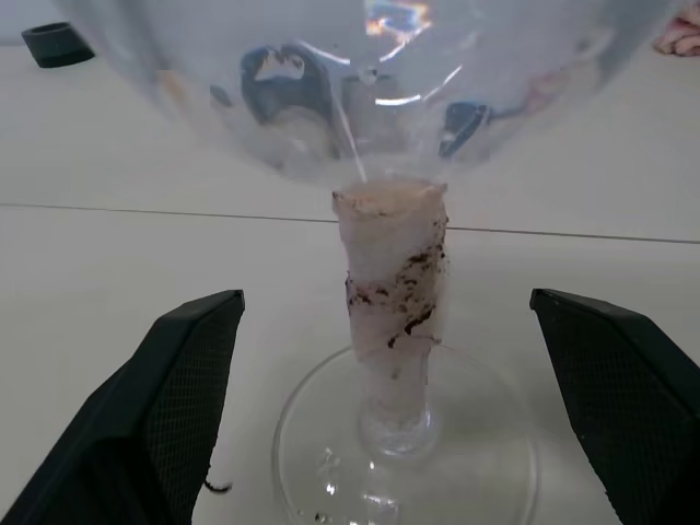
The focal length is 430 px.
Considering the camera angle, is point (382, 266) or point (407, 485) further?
point (407, 485)

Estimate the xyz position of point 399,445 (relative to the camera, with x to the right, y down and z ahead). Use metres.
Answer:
(0.017, 0.053, 0.126)

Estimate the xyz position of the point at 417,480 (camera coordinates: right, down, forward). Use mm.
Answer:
(21, 60, 119)

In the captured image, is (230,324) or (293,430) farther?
(293,430)

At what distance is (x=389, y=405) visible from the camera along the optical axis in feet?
0.378

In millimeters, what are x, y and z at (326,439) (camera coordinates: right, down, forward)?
(-5, 52, 129)

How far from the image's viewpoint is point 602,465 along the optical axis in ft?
0.246

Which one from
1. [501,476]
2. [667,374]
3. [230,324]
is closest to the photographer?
[667,374]

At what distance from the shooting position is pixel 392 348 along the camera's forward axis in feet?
0.313

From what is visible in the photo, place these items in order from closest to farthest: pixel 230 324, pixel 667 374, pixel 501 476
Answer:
pixel 667 374, pixel 230 324, pixel 501 476

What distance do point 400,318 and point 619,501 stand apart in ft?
0.156

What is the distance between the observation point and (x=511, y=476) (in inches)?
4.64

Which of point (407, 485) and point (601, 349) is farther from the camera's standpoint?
point (407, 485)

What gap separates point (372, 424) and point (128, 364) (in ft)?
0.278

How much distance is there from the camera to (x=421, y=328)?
3.65 inches

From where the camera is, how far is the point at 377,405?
0.118 m

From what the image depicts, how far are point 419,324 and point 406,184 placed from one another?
0.031 m

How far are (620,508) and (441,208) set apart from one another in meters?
0.058

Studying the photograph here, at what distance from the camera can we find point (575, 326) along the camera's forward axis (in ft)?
0.278

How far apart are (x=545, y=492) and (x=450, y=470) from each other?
0.082ft

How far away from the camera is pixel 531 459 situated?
4.74 inches

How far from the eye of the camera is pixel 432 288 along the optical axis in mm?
87

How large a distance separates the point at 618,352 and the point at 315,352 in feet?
0.306
